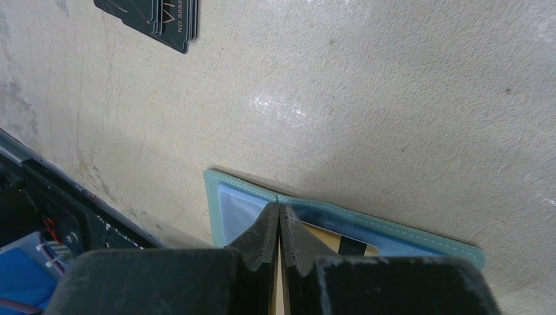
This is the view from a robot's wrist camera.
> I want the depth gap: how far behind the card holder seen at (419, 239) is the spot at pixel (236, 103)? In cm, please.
2.8 cm
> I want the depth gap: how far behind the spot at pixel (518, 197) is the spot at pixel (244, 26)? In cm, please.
3.0 cm
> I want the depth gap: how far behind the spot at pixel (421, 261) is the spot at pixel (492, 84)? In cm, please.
6.8 cm
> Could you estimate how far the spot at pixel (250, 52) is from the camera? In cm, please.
14.5 cm
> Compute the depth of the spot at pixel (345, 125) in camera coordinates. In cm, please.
13.4 cm
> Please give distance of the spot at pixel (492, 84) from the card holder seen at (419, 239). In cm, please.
7.2 cm
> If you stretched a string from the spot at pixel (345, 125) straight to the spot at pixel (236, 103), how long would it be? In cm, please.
6.4 cm
